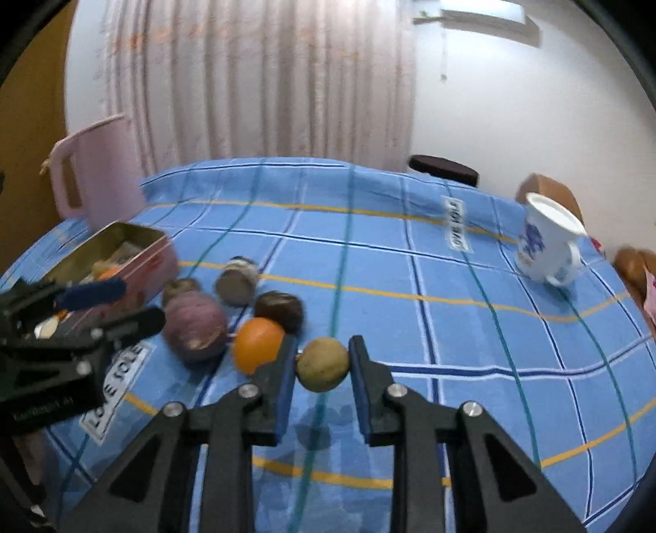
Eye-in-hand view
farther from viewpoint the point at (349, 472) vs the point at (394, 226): the point at (394, 226)
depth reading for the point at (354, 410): 0.139 meters
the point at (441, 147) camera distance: 2.013 meters
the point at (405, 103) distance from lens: 1.808 meters
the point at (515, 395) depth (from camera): 0.130 meters
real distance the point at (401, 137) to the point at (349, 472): 2.523 meters
